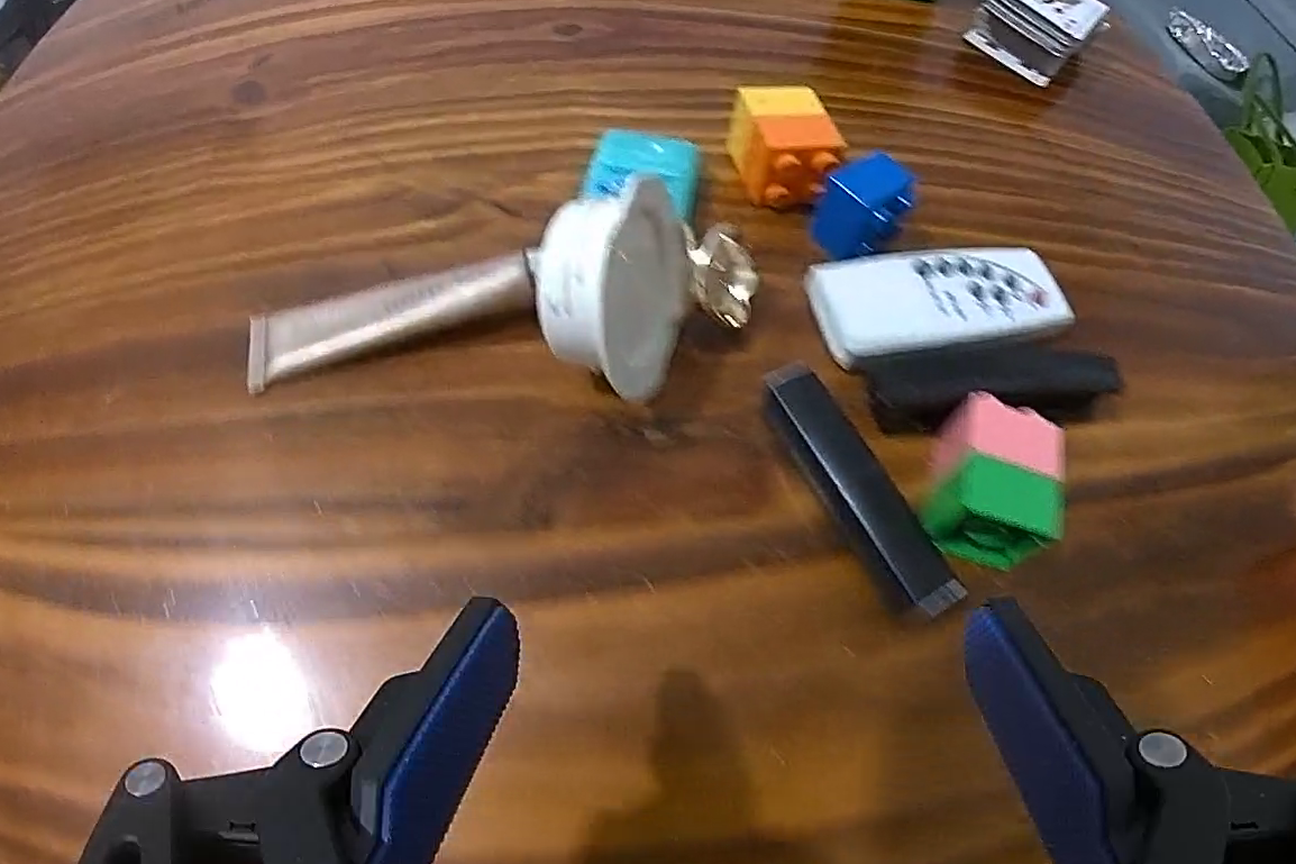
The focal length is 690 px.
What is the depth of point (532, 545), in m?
0.19
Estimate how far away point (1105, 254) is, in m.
0.29
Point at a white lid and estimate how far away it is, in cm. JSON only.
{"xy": [613, 269], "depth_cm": 17.5}
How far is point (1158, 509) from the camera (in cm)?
23.0
